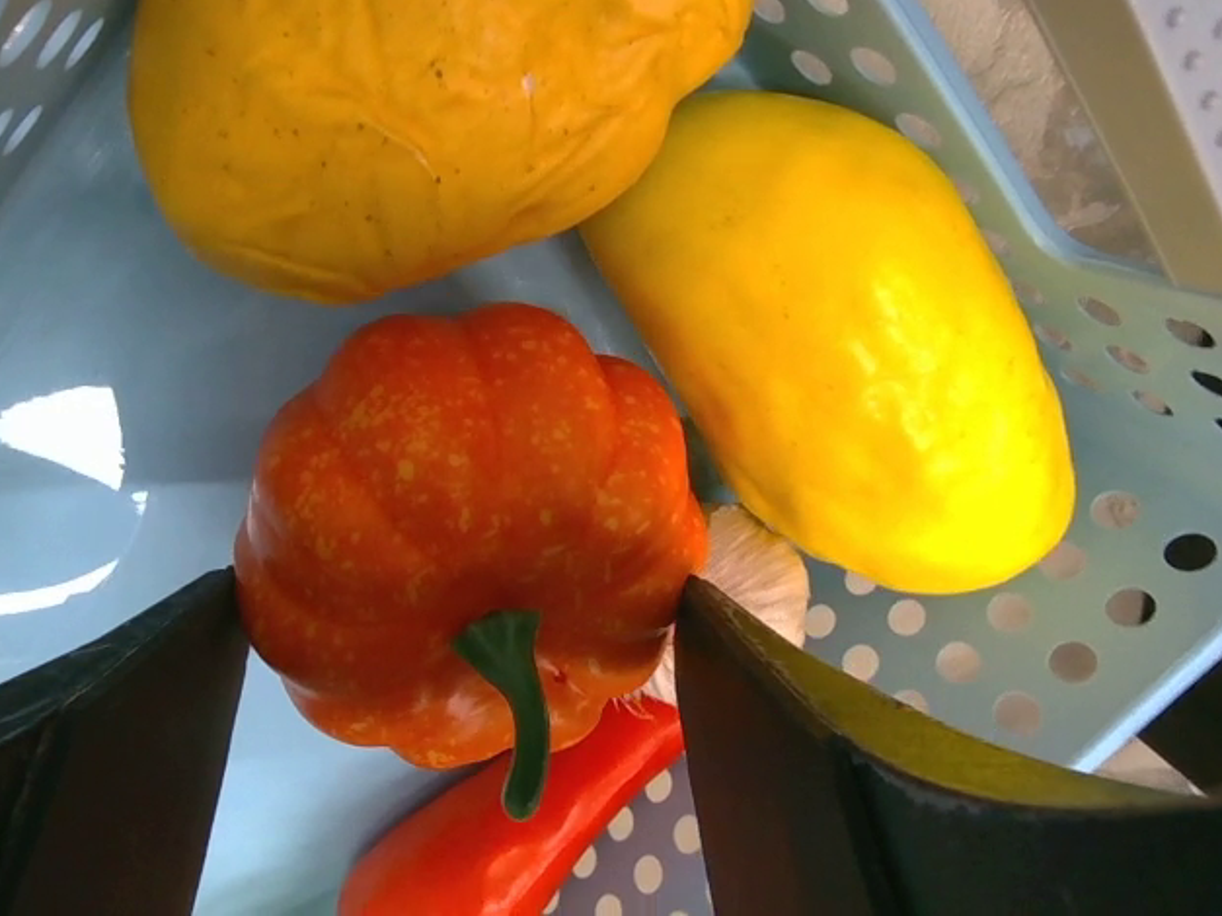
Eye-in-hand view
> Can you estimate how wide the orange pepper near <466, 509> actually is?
roughly 7.4 centimeters
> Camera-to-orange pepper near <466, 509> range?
roughly 11.8 centimeters
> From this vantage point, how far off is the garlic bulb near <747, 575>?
roughly 16.9 centimeters
